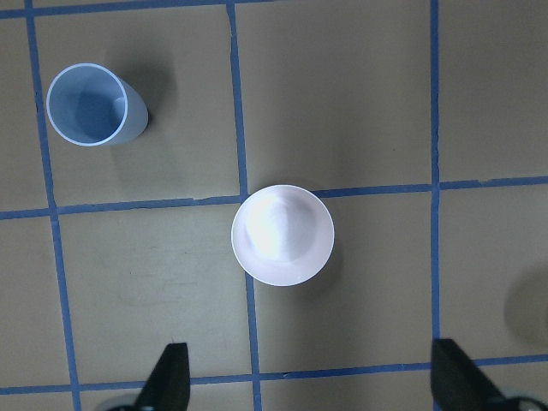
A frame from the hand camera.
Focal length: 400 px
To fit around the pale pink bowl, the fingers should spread 119 millimetres.
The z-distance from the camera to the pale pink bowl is 498 millimetres.
